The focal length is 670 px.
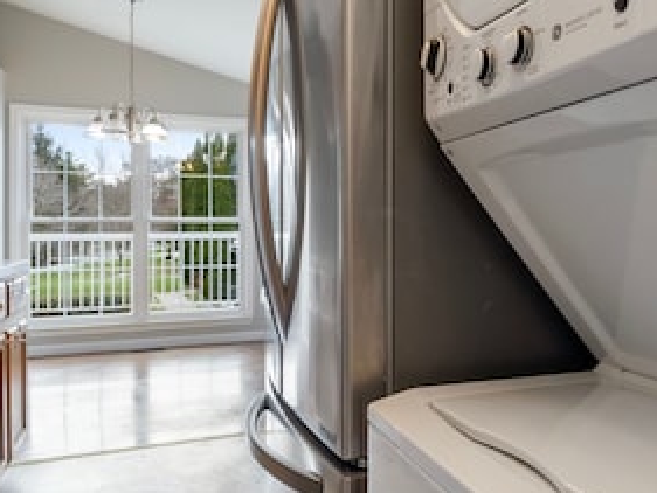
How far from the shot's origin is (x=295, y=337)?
4.18 ft

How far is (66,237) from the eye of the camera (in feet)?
21.0

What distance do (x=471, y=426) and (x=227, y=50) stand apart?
5440 mm

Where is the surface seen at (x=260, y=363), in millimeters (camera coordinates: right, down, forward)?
(-478, 923, 5584)

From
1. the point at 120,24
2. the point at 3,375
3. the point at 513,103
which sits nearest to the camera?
the point at 513,103

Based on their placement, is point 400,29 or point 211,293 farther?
point 211,293

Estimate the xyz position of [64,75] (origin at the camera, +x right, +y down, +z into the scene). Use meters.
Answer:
(-2.13, -1.45, 6.26)

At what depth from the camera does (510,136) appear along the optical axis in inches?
31.3

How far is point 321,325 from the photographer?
1.12 m

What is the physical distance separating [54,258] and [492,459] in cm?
620

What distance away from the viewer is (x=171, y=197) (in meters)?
6.57

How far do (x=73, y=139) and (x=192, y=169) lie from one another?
38.3 inches

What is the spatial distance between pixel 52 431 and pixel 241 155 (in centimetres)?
327

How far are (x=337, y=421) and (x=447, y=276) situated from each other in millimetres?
276

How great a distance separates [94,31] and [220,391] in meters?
3.42

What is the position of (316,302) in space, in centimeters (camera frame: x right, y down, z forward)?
(-1, 9, 114)

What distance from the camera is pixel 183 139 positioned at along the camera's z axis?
259 inches

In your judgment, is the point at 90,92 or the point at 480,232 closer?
the point at 480,232

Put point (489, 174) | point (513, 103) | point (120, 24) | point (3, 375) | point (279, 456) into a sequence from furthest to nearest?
point (120, 24) > point (3, 375) > point (279, 456) > point (489, 174) > point (513, 103)

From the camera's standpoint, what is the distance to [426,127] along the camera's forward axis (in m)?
1.03

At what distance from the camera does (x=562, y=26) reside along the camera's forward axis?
599mm

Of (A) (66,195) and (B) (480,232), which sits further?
(A) (66,195)

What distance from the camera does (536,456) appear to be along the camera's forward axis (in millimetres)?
649
